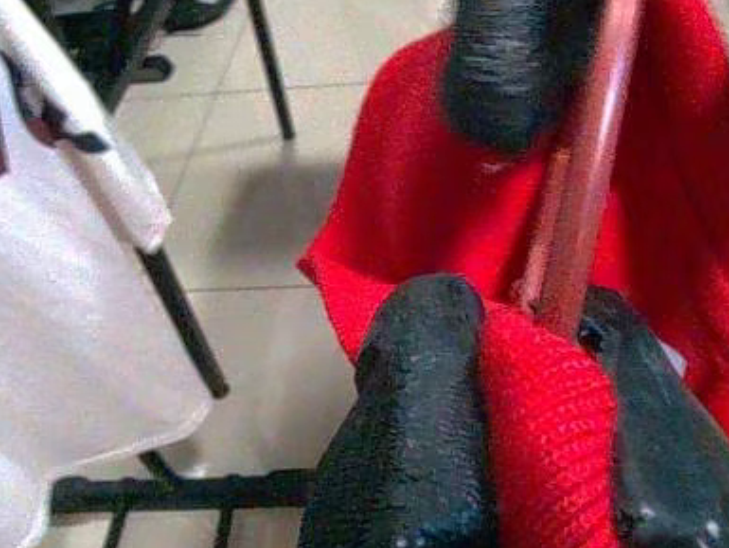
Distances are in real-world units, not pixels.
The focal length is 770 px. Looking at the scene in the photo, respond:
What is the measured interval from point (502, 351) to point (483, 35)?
3.5 centimetres

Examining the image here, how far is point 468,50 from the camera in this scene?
85 mm

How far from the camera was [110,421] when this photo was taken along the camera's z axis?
0.72 m

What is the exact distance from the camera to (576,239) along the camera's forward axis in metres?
0.08

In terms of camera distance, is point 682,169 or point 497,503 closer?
point 497,503

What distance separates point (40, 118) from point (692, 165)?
0.54 meters

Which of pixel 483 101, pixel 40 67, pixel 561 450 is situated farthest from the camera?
pixel 40 67

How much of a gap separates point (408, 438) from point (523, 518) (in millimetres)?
11

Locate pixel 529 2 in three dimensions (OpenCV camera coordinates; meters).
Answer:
(0.019, -0.031, 0.086)

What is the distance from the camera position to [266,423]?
1109 mm

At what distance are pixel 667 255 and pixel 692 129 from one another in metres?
0.03

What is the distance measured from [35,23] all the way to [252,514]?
0.67 m

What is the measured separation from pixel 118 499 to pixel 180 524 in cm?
9.5

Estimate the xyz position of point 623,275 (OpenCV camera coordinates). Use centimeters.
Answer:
(5.1, 0.1, 14.6)

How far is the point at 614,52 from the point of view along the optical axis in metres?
0.08

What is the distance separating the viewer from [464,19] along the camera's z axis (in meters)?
0.08

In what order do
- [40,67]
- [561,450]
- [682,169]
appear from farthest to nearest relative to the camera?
[40,67], [682,169], [561,450]

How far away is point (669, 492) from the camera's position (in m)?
0.06

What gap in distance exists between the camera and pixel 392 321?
7.6 centimetres

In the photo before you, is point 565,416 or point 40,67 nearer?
point 565,416

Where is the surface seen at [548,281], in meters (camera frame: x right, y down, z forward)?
(0.019, 0.001, 0.077)

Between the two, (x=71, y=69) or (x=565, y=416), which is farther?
(x=71, y=69)

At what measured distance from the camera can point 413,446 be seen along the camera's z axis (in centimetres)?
6.1
